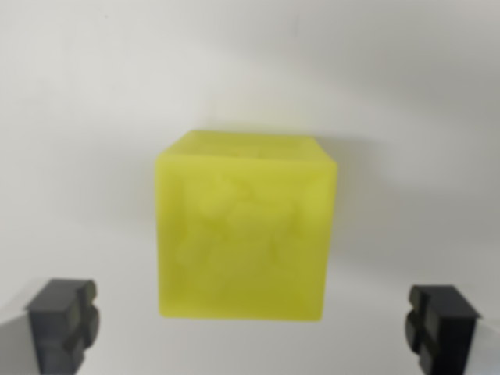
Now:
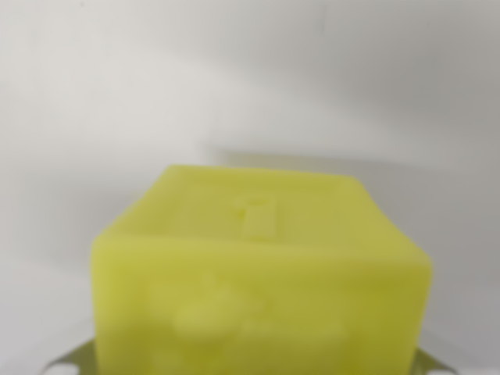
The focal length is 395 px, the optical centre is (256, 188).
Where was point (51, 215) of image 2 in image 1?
[80, 187]
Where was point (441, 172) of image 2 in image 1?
[396, 146]
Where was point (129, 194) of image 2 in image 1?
[143, 168]
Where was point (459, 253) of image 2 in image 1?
[414, 214]
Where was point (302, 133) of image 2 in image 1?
[282, 116]
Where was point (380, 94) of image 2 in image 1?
[343, 83]
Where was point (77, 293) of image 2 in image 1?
[101, 253]
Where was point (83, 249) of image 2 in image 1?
[105, 215]
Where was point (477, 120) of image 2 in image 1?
[423, 103]
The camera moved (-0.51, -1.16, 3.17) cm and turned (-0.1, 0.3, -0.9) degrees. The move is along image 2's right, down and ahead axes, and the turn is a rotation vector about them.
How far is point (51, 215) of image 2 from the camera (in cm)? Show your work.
In image 1: (80, 187)
Lens distortion: small
Without the rotation = (80, 187) rotated by (0.1, -0.3, 0.9) degrees = (78, 184)
Disparity in y = 184 − 215 = -31 px
Pixels from centre = 184 − 188 = -4 px
Depth = (focal length × move down − pixels from centre × move ahead) ÷ disparity = (395 × (-1.16) − (-4) × 3.17) ÷ (-31) = (-458.2 − (-12.68)) ÷ (-31) = -445.52 ÷ (-31) = 14.4 cm
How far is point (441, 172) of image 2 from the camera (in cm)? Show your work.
In image 1: (396, 146)
Lens distortion: small
Without the rotation = (396, 146) rotated by (0.1, -0.3, 0.9) degrees = (394, 148)
Disparity in x = 394 − 441 = -47 px
Pixels from centre = 394 − 256 = 138 px
Depth = (focal length × move right − pixels from centre × move ahead) ÷ disparity = (395 × (-0.51) − 138 × 3.17) ÷ (-47) = (-201.45 − 437.46) ÷ (-47) = -638.91 ÷ (-47) = 13.6 cm
